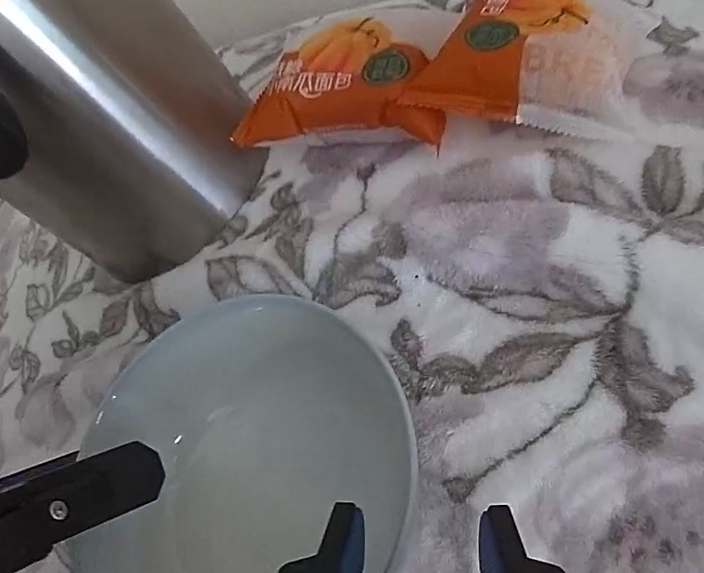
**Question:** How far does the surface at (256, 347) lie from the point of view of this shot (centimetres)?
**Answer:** Approximately 15.8 centimetres.

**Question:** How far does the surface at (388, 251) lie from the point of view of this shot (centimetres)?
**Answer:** Approximately 19.1 centimetres.

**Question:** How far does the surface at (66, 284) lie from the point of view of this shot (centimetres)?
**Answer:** Approximately 30.7 centimetres.

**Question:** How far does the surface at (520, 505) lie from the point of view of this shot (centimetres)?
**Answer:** Approximately 13.5 centimetres.

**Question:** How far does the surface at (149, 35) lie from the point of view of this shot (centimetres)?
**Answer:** Approximately 19.6 centimetres.

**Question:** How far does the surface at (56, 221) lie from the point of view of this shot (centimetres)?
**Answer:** Approximately 22.9 centimetres.

